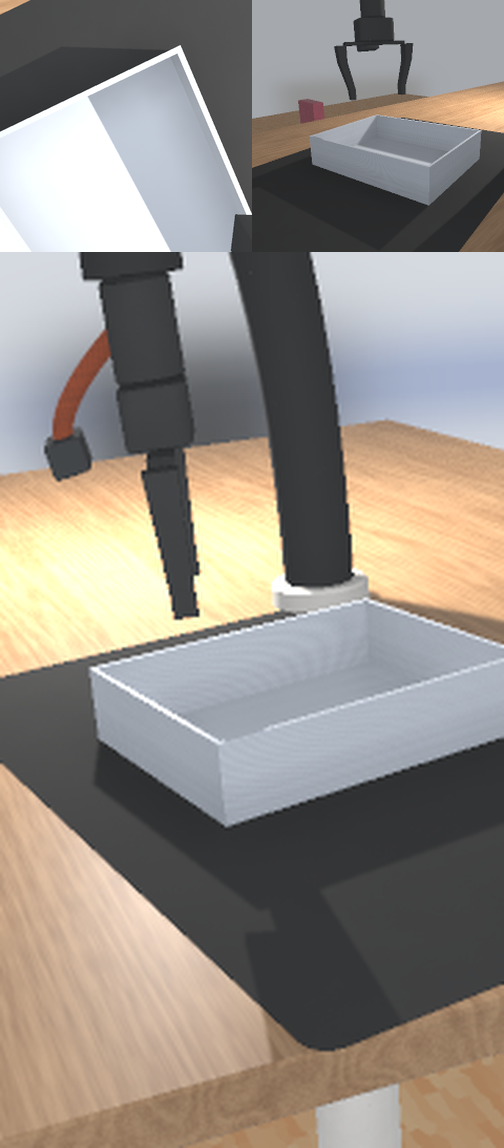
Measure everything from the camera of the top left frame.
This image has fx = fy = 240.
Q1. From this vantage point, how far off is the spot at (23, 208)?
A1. It's about 8.8 inches away.

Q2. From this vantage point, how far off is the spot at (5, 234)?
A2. It's about 8.6 inches away.

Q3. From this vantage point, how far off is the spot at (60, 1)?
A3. It's about 7.2 inches away.

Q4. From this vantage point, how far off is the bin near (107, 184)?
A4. It's about 8.4 inches away.

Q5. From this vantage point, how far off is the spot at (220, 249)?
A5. It's about 8.6 inches away.

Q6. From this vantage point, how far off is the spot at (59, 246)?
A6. It's about 9.1 inches away.

